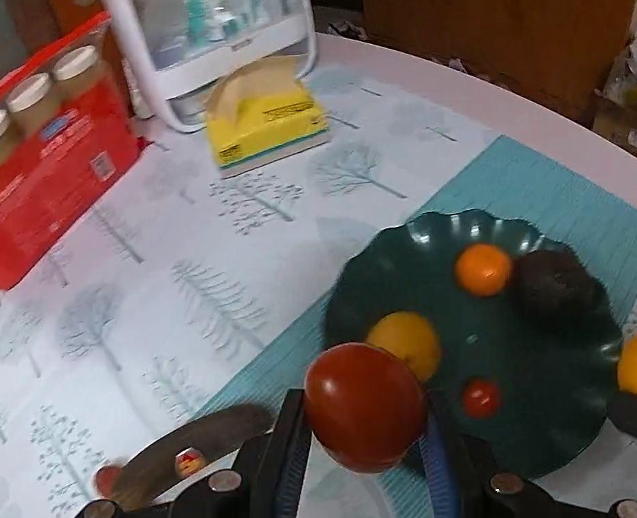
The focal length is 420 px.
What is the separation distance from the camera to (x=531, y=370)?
0.288 m

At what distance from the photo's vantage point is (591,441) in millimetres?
225

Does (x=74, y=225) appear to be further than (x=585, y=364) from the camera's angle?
Yes

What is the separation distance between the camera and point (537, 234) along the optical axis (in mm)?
342

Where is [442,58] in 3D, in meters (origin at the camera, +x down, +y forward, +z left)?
(-1.038, 1.928, -0.605)

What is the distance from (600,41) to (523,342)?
1.640 m

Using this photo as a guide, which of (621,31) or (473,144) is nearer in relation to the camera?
(473,144)

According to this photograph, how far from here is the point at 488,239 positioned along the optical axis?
0.358 meters

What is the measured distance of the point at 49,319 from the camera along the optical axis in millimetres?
406

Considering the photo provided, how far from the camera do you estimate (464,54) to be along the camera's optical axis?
180.8cm

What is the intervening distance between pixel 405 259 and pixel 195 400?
0.705 ft

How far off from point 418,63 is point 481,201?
0.319 meters

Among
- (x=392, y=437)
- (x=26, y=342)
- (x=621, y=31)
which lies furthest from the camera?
(x=621, y=31)

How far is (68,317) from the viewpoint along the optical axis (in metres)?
0.401

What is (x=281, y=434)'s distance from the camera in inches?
3.78

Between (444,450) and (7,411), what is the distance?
460mm

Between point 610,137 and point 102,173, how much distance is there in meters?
1.681

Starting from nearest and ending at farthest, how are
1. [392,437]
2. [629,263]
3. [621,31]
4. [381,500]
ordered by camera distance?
[392,437], [381,500], [629,263], [621,31]

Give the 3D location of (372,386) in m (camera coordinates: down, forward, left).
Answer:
(0.032, 0.102, -0.013)

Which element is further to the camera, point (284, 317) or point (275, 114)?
point (275, 114)

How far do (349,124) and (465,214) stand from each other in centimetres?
22.1

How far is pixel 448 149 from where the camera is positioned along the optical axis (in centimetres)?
46.6

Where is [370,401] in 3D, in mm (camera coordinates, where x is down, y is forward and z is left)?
(35, 100, -12)
